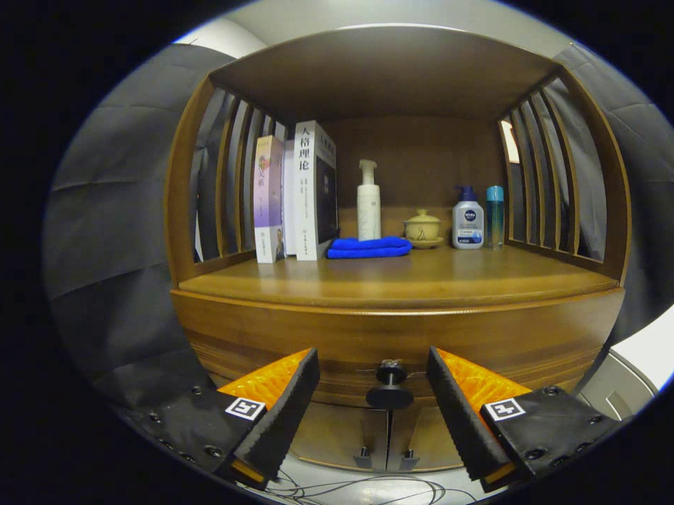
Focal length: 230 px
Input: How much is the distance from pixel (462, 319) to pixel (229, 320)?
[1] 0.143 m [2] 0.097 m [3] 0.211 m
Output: [3]
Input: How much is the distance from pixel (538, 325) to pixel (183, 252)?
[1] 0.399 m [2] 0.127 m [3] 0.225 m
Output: [1]
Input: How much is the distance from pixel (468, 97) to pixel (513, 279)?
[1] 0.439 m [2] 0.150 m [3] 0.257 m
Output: [1]
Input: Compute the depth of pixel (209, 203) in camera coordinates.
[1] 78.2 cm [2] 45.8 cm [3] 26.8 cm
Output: [1]
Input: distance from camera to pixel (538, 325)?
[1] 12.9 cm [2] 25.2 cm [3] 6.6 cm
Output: [1]
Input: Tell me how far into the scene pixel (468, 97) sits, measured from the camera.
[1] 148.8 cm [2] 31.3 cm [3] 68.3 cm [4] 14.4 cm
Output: [2]
